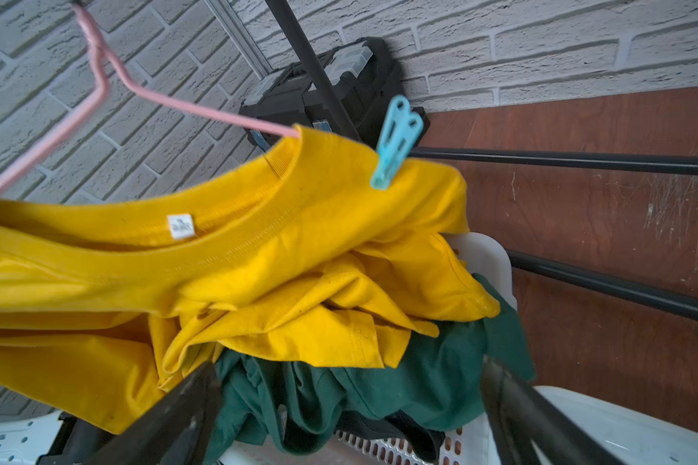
### Please state the horizontal and vertical adjustment that aligns the gripper's axis with the teal clothespin seen at column 398, row 126.
(1) right 27 mm and up 64 mm (2) right 27 mm and down 64 mm (3) left 27 mm and up 64 mm (4) left 27 mm and down 64 mm
1

### Please state the horizontal and vertical adjustment that aligns the gripper's axis with the green t-shirt seen at column 429, row 388.
(1) right 62 mm and up 122 mm (2) right 62 mm and down 122 mm (3) left 62 mm and down 122 mm (4) left 62 mm and up 122 mm
2

### Hey, is the yellow t-shirt seen at column 316, row 268 within 250 mm of your fingertips right now?
(1) Yes (2) No
1

